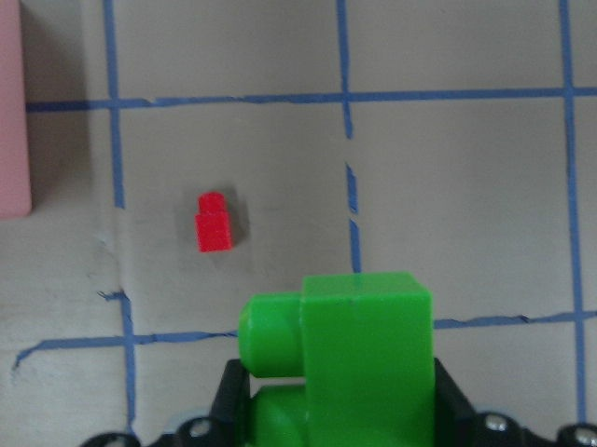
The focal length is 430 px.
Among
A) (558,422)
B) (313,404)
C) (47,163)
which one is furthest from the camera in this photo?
(558,422)

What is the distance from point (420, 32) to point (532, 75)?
0.128 m

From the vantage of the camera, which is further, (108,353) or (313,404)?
(108,353)

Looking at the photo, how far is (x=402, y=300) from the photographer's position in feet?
0.411

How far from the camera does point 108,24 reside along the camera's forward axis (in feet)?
1.418

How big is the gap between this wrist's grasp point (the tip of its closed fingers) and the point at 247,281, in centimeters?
29.6

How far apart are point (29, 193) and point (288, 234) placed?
257 mm

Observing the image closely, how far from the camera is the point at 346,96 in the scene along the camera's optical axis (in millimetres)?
446

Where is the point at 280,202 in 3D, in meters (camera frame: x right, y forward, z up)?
(-0.021, 0.447, 0.022)

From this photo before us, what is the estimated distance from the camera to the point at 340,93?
0.446 metres

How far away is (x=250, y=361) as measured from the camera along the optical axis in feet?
0.446

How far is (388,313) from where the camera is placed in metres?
0.125

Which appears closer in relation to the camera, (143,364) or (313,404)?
(313,404)

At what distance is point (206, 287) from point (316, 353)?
33.7 centimetres

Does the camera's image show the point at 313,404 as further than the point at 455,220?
No

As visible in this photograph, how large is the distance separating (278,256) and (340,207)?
0.082m

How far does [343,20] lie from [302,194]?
183 millimetres

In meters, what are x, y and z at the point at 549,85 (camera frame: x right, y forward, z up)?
(0.263, 0.456, 0.146)

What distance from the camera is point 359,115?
0.448 meters

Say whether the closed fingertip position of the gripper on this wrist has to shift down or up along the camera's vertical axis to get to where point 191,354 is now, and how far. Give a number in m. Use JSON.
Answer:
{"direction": "down", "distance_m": 0.078}

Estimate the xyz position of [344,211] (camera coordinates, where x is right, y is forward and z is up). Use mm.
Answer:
(46, 451, 12)

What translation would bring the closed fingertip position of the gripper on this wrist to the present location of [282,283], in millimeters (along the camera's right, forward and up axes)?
(-31, 290, -5)

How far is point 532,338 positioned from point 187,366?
36.5cm

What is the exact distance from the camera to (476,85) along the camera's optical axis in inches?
17.82

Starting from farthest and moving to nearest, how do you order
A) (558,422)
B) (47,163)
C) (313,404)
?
(558,422)
(47,163)
(313,404)

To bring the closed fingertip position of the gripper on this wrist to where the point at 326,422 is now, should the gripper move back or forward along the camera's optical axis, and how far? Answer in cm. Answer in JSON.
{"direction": "back", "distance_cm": 3.2}

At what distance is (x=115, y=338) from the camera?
444 millimetres
